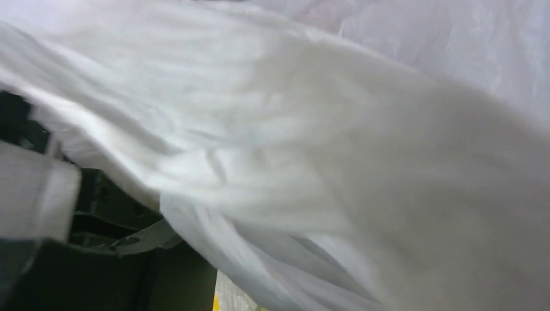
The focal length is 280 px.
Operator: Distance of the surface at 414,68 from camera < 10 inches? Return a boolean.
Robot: true
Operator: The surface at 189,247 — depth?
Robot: around 3.1 inches
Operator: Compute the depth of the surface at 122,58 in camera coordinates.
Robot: around 9.1 inches
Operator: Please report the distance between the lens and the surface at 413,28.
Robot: around 7.7 inches
